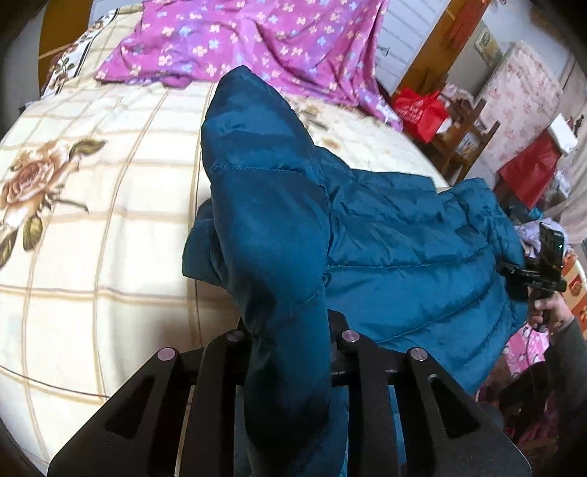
the cream rose-print blanket at (103, 220) camera range ... 18.7 centimeters
relative depth the teal quilted puffer jacket at (404, 250) wrt pixel (247, 367) ... 11.8 centimeters
pixel (272, 396) or pixel (379, 62) in front ... pixel (272, 396)
pixel (127, 153) observed depth ... 25.3 centimeters
